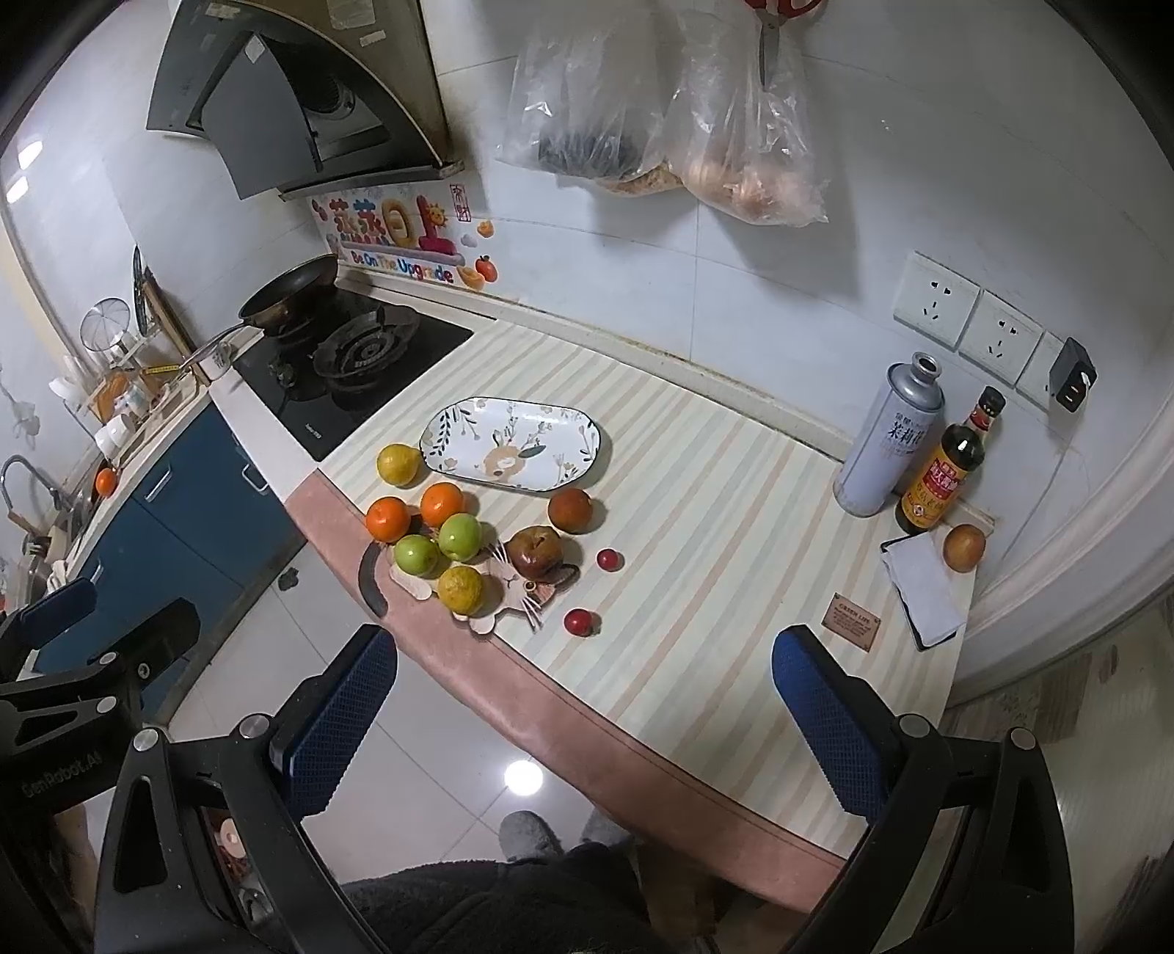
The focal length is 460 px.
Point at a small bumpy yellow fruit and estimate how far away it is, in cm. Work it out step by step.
Pixel: (458, 588)
Edges: (460, 565), (460, 614)
Size in the image = 614 − 565 = 49 px
Actual size ≈ 5.7 cm
Distance from the camera = focal length × actual size ÷ size in the image = 460 × 5.7 ÷ 49 = 53.5 cm
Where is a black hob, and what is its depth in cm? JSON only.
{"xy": [373, 349], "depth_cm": 84.9}
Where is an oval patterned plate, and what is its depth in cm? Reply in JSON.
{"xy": [499, 442], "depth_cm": 67.3}
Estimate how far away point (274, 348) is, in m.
0.98
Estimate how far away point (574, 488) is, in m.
0.62
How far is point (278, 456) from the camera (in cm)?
73.0
